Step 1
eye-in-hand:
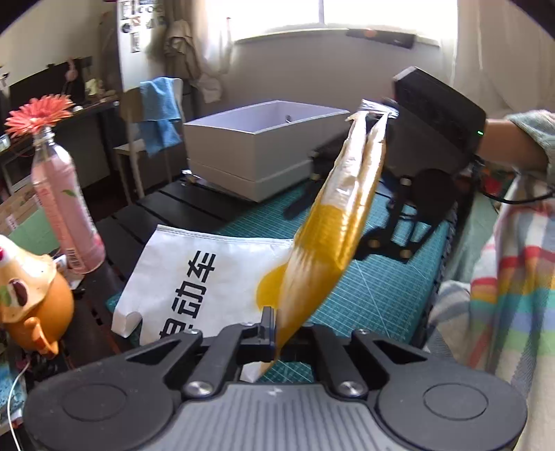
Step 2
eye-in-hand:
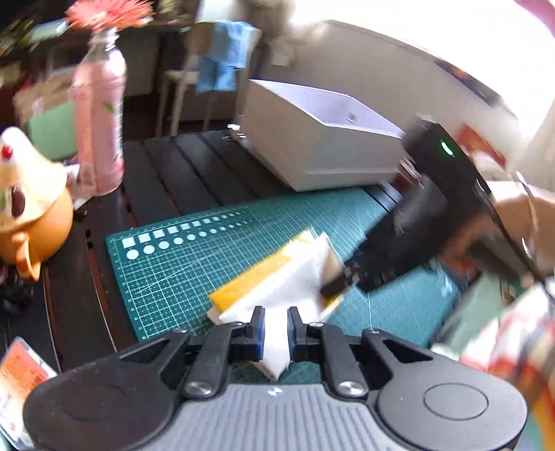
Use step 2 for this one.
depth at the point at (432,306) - 12.4 inches
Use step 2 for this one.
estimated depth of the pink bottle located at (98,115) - 8.2 inches
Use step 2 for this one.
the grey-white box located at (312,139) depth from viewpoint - 12.9 inches
